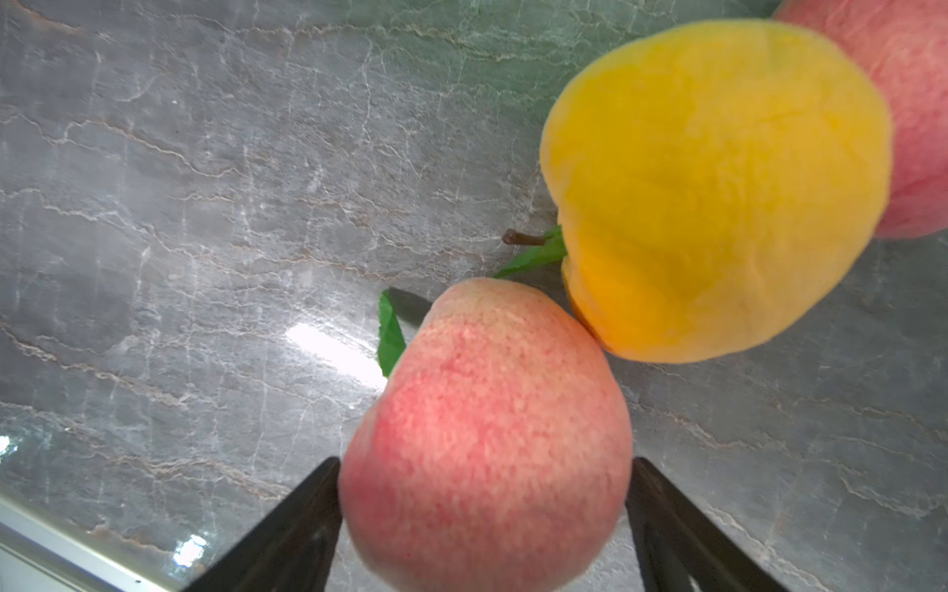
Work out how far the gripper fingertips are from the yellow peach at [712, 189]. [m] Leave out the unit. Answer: 0.087
